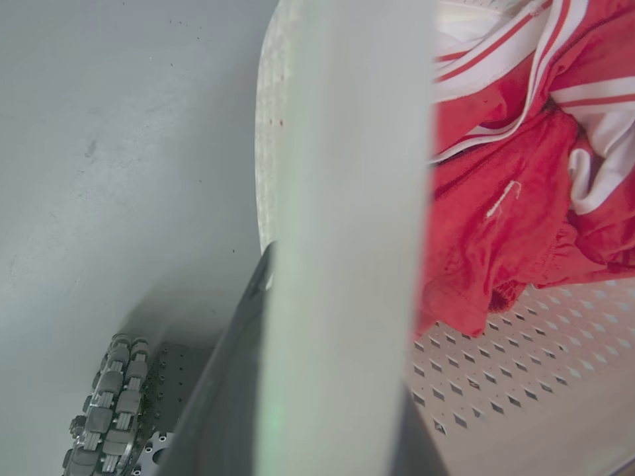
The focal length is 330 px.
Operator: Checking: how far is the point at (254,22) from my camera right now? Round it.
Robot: 33cm
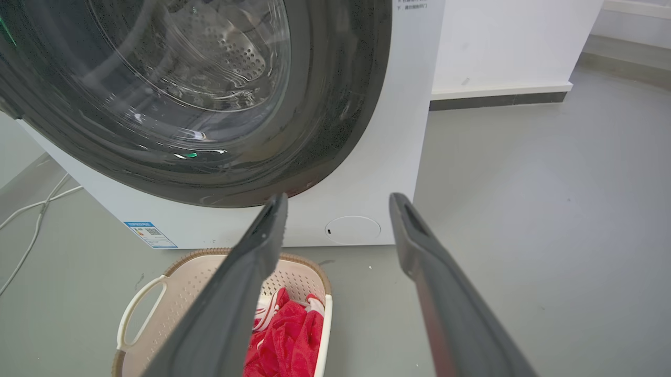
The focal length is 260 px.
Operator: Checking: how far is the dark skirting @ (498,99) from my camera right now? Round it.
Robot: 89cm
